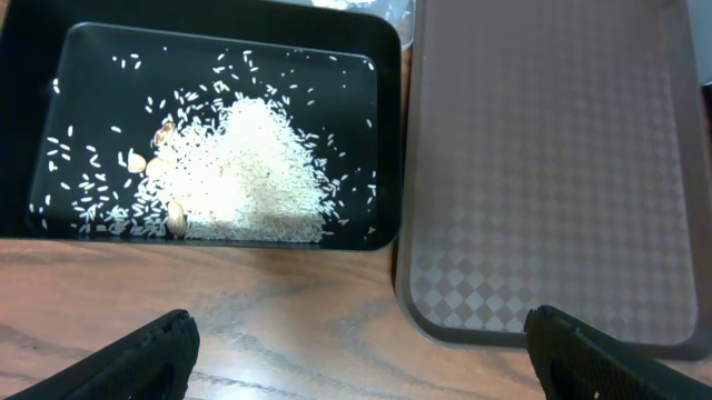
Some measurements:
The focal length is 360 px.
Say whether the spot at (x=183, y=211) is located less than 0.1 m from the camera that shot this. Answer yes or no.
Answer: no
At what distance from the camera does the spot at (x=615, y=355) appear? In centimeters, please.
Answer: around 6.6 cm
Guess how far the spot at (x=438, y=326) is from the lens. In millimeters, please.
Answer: around 282 mm
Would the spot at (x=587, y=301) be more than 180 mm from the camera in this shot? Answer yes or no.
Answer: yes
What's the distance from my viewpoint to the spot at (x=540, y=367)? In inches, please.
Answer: around 3.6 in
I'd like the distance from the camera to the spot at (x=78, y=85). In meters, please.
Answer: around 0.272 m
